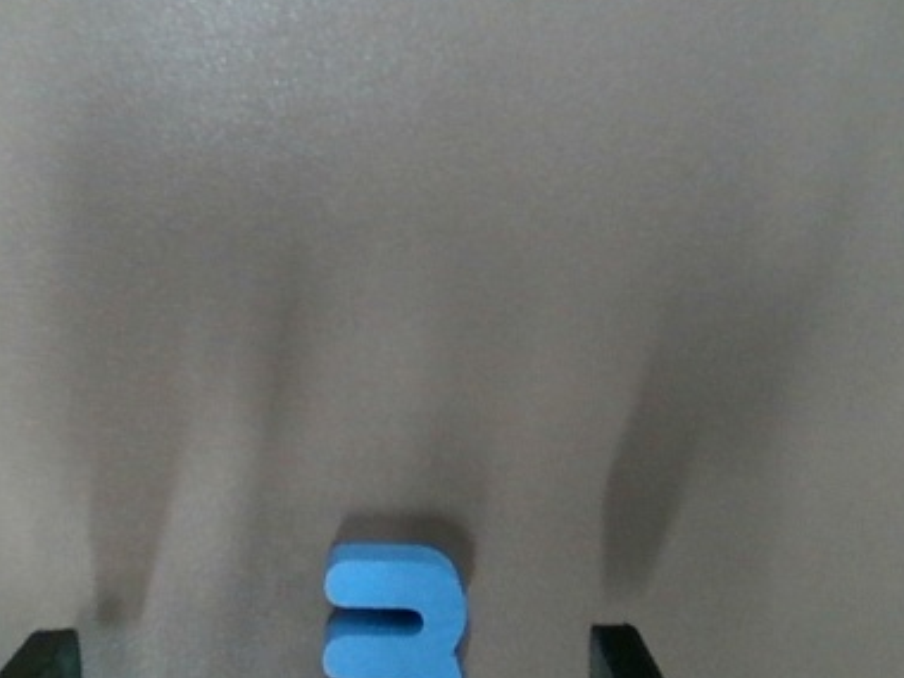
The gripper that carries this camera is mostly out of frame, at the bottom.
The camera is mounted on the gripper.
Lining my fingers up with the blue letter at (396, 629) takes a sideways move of 1.0 centimetres to the right.
